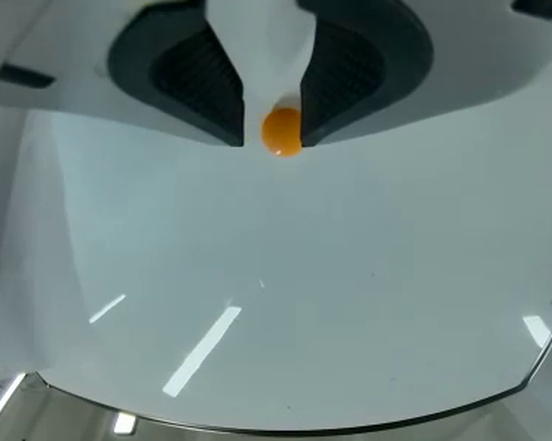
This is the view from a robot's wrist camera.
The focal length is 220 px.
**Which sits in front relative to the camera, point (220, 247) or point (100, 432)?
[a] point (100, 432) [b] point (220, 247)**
b

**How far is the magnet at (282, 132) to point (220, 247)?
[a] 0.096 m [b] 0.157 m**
a

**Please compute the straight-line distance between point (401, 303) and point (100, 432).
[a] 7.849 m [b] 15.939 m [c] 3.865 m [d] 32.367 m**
c

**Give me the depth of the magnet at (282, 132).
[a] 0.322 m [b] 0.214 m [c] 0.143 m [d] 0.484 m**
c

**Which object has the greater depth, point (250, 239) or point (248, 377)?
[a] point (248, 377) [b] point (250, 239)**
a

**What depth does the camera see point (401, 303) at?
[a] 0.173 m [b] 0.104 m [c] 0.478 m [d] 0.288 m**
a

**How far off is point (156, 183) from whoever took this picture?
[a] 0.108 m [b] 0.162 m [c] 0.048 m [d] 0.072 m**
b

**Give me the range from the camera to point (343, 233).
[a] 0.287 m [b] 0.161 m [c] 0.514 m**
b

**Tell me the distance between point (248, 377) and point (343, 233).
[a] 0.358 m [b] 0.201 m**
b

